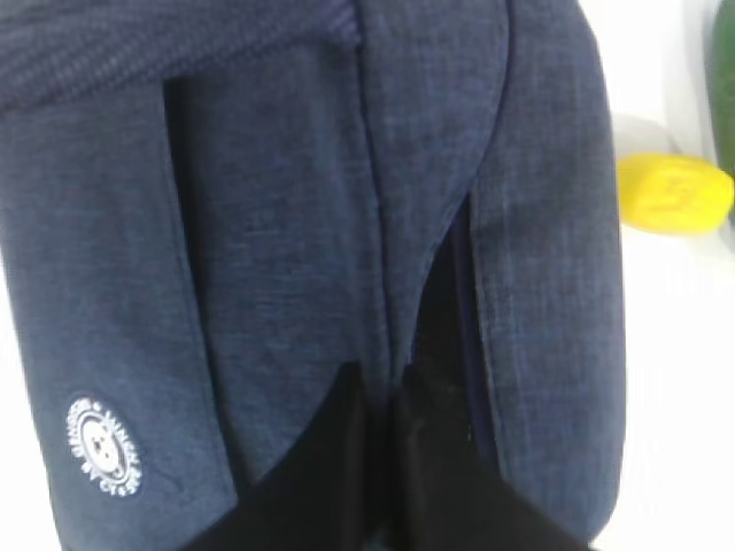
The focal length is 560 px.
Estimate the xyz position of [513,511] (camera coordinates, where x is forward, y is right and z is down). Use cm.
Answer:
(6.9, 1.8, 3.1)

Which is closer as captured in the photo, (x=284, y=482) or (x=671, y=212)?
(x=284, y=482)

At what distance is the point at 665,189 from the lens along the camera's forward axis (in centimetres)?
25.1

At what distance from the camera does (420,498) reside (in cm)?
7.2

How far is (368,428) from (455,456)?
18 millimetres

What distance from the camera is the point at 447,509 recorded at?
0.069 m

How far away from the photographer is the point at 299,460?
0.268ft

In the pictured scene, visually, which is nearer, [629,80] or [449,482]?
[449,482]

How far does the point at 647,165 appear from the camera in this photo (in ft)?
0.827

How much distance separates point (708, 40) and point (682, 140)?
0.154 ft

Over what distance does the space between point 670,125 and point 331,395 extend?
23.2cm

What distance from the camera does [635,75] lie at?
0.843 ft

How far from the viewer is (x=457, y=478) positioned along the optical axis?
0.077 m

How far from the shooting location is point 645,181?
252mm

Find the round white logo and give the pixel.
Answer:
[106,444]

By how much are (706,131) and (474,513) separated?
10.29 inches

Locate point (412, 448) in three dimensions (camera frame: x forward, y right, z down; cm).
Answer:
(8.4, 0.7, 2.8)
